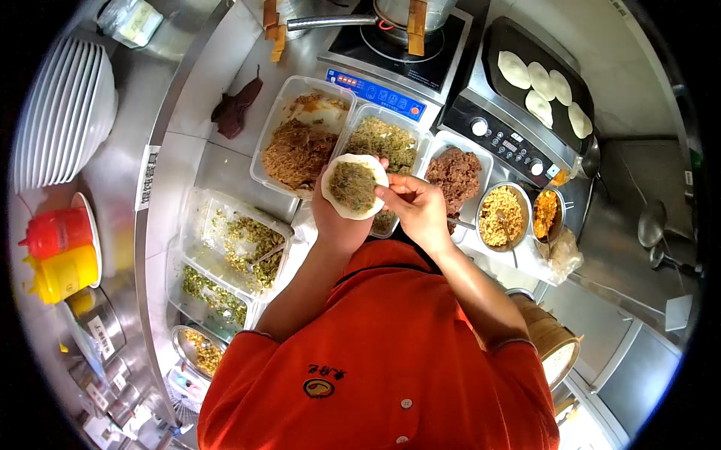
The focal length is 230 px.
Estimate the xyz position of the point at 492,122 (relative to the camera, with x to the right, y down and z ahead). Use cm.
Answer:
(33.9, -24.4, 48.1)

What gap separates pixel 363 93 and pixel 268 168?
0.320 m

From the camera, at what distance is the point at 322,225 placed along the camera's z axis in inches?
13.52

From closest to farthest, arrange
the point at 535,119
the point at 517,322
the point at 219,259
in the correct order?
the point at 517,322 → the point at 535,119 → the point at 219,259

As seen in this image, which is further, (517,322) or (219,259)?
(219,259)

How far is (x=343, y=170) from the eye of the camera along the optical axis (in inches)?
13.72

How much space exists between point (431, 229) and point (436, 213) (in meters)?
0.025

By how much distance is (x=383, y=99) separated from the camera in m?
0.544

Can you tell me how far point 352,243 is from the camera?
35.2 cm

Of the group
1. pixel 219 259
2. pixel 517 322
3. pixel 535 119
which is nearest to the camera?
pixel 517 322

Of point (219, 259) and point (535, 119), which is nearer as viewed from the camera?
point (535, 119)

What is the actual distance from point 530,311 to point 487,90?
2.918 ft

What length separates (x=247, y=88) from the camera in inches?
23.22

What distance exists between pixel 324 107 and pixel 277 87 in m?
0.200

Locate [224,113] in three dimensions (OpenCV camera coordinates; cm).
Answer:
(-43.1, -33.6, 59.6)

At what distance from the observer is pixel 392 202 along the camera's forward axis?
34.8cm

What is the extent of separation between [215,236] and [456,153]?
0.784m

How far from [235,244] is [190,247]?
18.3 cm

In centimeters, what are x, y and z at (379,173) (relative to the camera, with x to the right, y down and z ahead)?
(3.2, -6.9, 35.0)

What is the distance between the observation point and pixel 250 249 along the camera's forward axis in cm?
66.1

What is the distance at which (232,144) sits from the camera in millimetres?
624

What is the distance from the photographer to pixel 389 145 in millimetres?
610

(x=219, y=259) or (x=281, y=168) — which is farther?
(x=219, y=259)
